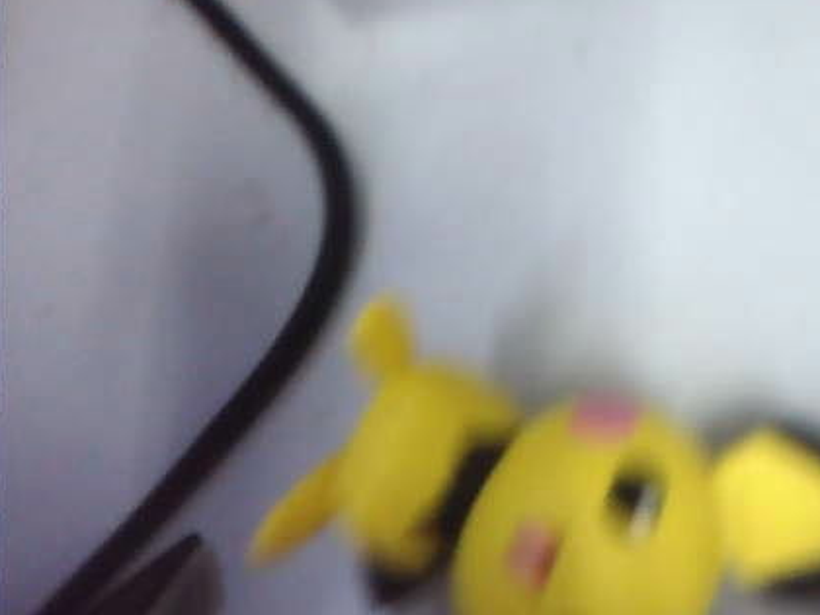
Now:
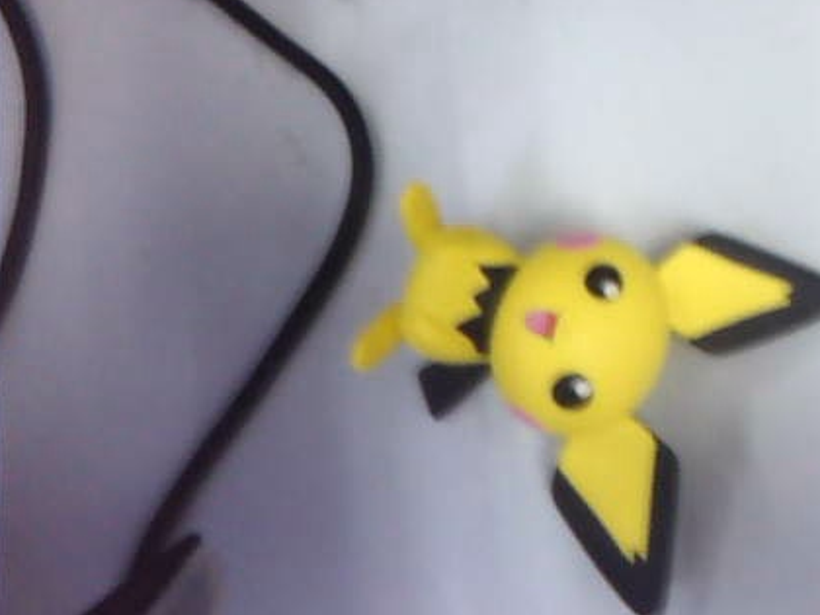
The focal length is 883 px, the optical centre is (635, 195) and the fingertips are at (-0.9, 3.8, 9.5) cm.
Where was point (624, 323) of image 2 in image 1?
[655, 562]
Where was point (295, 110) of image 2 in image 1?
[270, 154]
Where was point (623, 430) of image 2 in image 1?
out of view
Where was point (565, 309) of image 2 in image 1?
[569, 531]
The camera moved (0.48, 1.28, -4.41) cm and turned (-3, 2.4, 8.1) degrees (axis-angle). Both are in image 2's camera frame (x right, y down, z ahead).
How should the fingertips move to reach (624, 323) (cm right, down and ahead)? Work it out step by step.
Match in image 1: (655, 562)
Lens distortion: small
With the camera's turn undone = (655, 562) rotated by (3, -2.4, -8.1) degrees = (665, 505)
Disparity in y = 505 - 323 = 182 px
Pixels from centre = 505 - 195 = 310 px
Depth = (focal length * move down - pixels from centre * move ahead) / disparity = (883 * 1.28 - 310 * (-4.41)) / 182 = (1130.24 - (-1367.1)) / 182 = 2497.34 / 182 = 13.7 cm
Right of the camera = (x - centre x) * depth / focal length = (624 - 635) * 13.7 / 883 = -0.2 cm
Down from the camera = (y - centre y) * depth / focal length = (323 - 195) * 13.7 / 883 = 2.0 cm
From the fingertips = (right, down, depth) - fingertips = (-0.2, 2.0, 13.7) - (-0.9, 3.8, 9.5) = (0.7, -1.8, 4.2) cm
Would the fingertips close on that exact spot? no
